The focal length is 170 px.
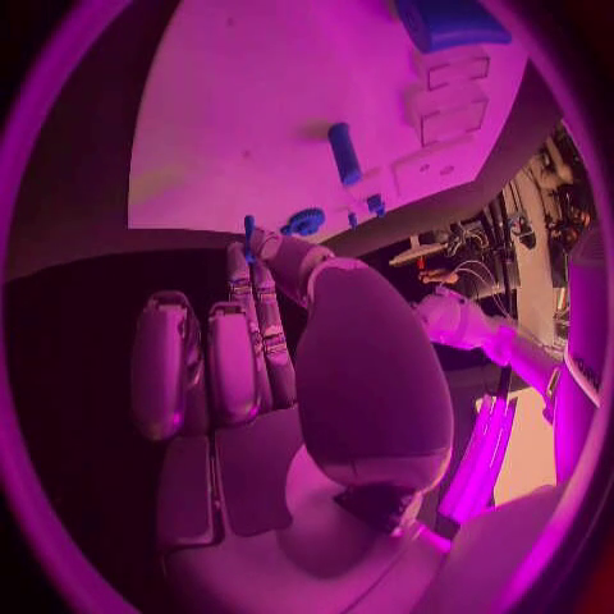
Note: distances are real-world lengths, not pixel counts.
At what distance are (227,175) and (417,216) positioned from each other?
466mm

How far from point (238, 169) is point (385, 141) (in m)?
0.144

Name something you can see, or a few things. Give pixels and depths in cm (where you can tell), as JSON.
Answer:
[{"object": "short cylinder", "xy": [343, 152], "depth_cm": 10.4}, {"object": "small blue peg", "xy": [248, 233]}]

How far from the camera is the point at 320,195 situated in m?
0.212

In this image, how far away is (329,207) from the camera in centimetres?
25.5

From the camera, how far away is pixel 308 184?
18.5 cm

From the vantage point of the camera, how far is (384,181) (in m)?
0.198

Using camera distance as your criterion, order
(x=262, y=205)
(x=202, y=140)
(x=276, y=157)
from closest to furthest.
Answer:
(x=202, y=140), (x=276, y=157), (x=262, y=205)

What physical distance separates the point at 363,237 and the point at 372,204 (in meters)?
0.272

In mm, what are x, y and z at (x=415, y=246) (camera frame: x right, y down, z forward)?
(1048, -450, 1381)

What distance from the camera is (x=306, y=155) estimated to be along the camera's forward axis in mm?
138

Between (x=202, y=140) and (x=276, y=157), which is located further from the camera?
(x=276, y=157)

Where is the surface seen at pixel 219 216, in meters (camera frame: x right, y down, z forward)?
(-0.105, -0.090, 0.191)

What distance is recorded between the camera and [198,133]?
0.274 feet

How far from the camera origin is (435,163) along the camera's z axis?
15.5cm

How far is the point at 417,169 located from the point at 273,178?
0.187 m

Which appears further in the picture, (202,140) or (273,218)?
(273,218)

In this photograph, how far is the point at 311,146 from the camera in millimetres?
128
